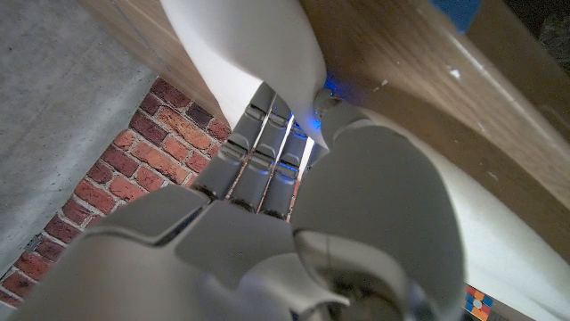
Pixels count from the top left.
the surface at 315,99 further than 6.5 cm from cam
yep
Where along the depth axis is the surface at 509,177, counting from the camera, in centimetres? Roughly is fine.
Relative to the camera, the surface at 509,177 sits at a depth of 10 cm.
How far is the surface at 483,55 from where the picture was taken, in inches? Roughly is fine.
Looking through the camera, the surface at 483,55 is about 3 in away.
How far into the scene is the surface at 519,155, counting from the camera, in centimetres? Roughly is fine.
In camera coordinates, the surface at 519,155 has a depth of 9 cm.
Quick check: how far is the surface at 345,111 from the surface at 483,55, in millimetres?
Straight-line distance, the surface at 345,111 to the surface at 483,55: 50 mm.
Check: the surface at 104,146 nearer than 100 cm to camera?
yep
